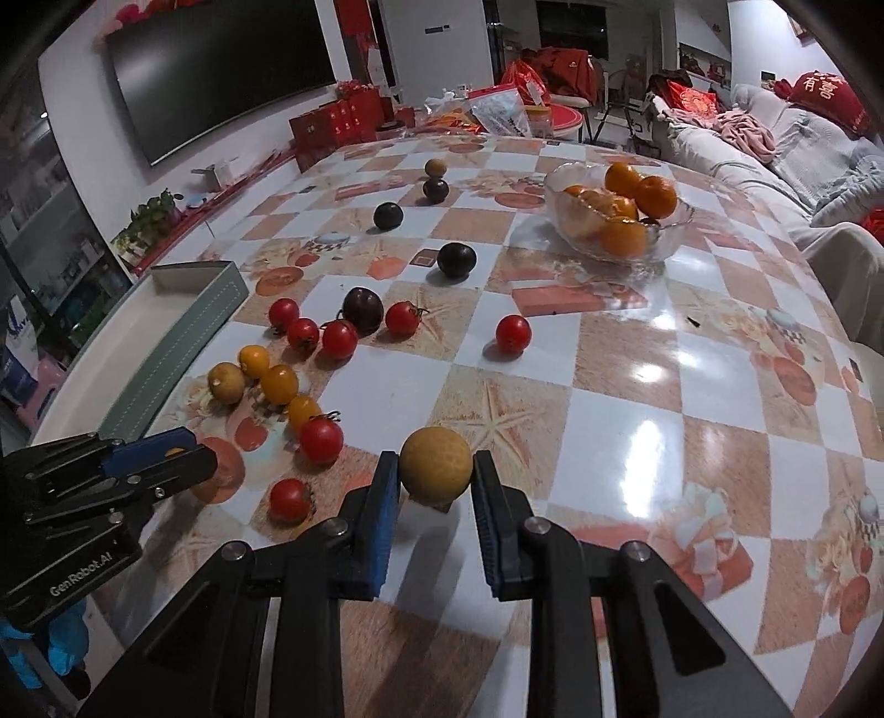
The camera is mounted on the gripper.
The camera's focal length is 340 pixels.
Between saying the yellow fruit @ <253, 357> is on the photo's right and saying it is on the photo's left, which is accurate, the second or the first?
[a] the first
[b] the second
[b]
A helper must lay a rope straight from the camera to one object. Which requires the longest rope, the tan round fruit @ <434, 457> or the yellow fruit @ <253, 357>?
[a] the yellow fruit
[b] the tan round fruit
[a]
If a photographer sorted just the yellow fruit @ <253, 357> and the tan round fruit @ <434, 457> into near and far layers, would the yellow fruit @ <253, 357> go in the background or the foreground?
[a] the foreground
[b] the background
[b]
